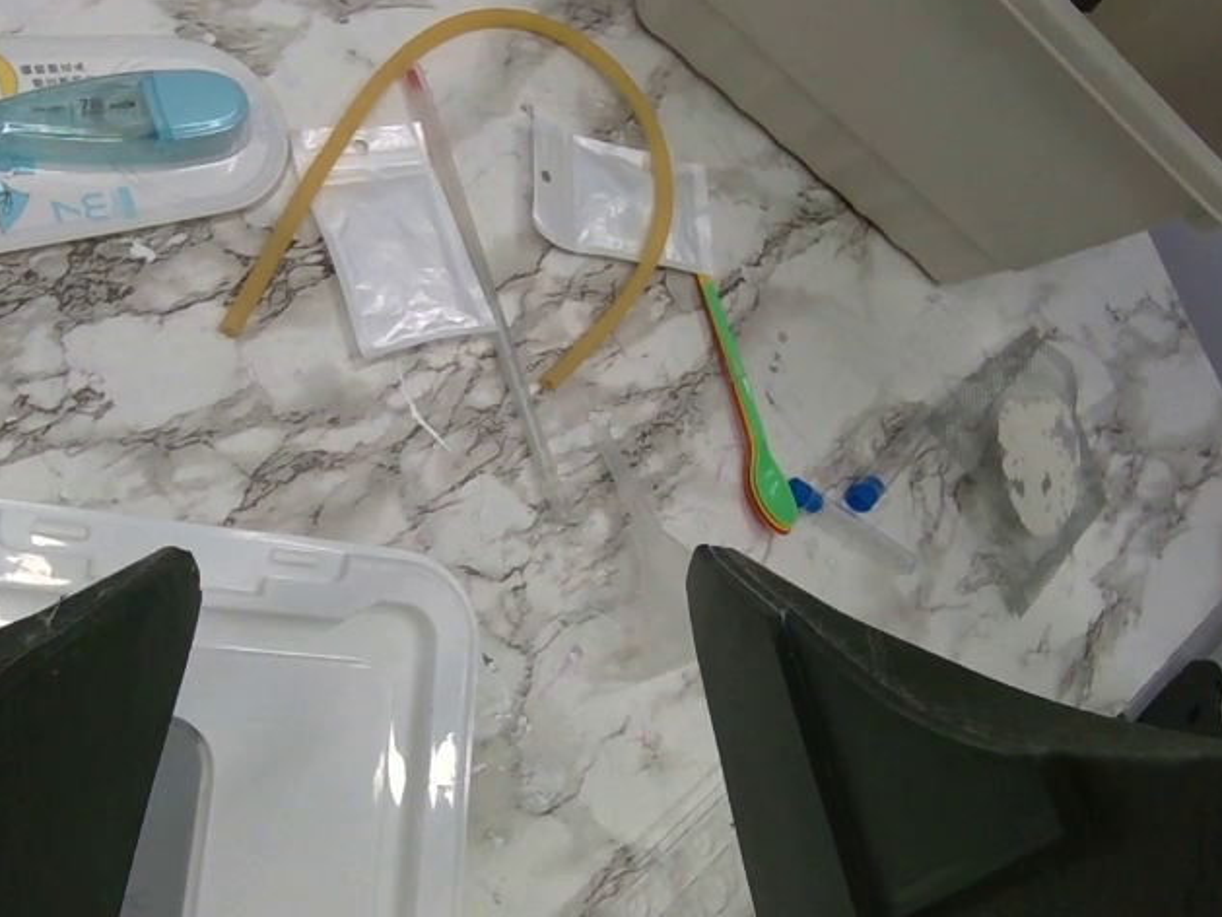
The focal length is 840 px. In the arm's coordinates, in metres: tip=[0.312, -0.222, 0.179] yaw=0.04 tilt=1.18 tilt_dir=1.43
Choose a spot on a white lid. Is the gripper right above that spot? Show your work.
White lid: at (300, 665)
Going straight down, the gripper lands at: (284, 627)
Gap right in the picture ≈ 0.007 m
Gap up in the picture ≈ -0.012 m
Picture right, in the arm's axes = (cos(yaw), sin(yaw)) = (cos(0.04), sin(0.04)) = (0.999, 0.040)
Picture up, in the arm's axes = (-sin(yaw), cos(yaw)) = (-0.040, 0.999)
Move = gap right × picture right + gap up × picture up = 0.007 × (0.999, 0.040) + (-0.012) × (-0.040, 0.999) = (0.007, -0.012) m
Goal = tip + move = (0.312, -0.222) + (0.007, -0.012) = (0.319, -0.234) m
Length of the move = √(0.007² + (-0.012)²) = 0.014 m
Lined up (within 0.02 m)? 0.014 < 0.02, so yes
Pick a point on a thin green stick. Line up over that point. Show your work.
Thin green stick: at (746, 397)
Going straight down, the gripper lands at: (284, 627)
Gap right in the picture ≈ 0.209 m
Gap up in the picture ≈ 0.112 m
Picture right, in the arm's axes = (cos(yaw), sin(yaw)) = (cos(0.04), sin(0.04)) = (0.999, 0.040)
Picture up, in the arm's axes = (-sin(yaw), cos(yaw)) = (-0.040, 0.999)
Move = gap right × picture right + gap up × picture up = 0.209 × (0.999, 0.040) + 0.112 × (-0.040, 0.999) = (0.204, 0.120) m
Goal = tip + move = (0.312, -0.222) + (0.204, 0.120) = (0.516, -0.102) m
Length of the move = √(0.204² + 0.120²) = 0.237 m
Lined up before the move (within 0.02 m)? 0.237 ≥ 0.02, so no
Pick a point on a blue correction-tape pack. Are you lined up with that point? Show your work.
Blue correction-tape pack: at (8, 142)
Going straight down, the gripper lands at: (284, 627)
Gap right in the picture ≈ -0.101 m
Gap up in the picture ≈ 0.153 m
Picture right, in the arm's axes = (cos(yaw), sin(yaw)) = (cos(0.04), sin(0.04)) = (0.999, 0.040)
Picture up, in the arm's axes = (-sin(yaw), cos(yaw)) = (-0.040, 0.999)
Move = gap right × picture right + gap up × picture up = -0.101 × (0.999, 0.040) + 0.153 × (-0.040, 0.999) = (-0.107, 0.149) m
Goal = tip + move = (0.312, -0.222) + (-0.107, 0.149) = (0.205, -0.073) m
Length of the move = √((-0.107)² + 0.149²) = 0.183 m
Lined up (within 0.02 m)? 0.183 ≥ 0.02, so no
